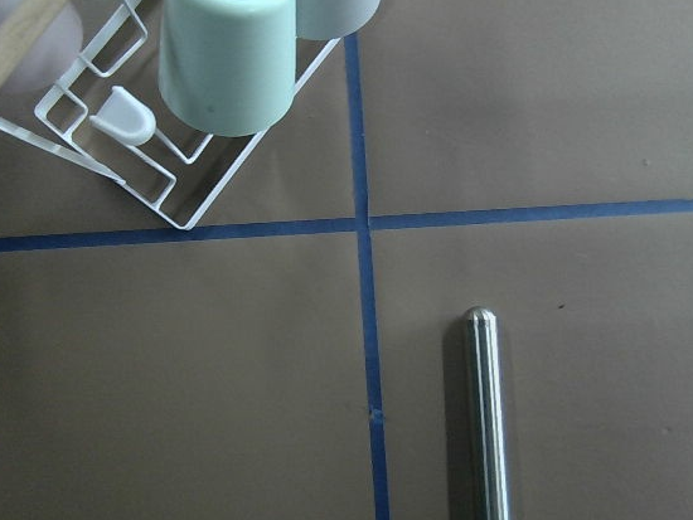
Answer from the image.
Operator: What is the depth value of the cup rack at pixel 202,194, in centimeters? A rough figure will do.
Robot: 41
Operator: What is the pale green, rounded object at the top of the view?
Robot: It looks like an upside-down cup.
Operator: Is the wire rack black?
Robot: No, the wire rack is white.
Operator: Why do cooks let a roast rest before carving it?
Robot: Resting helps the meat keep more of its juices when it's cut.
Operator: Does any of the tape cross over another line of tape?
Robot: Yes, it does.
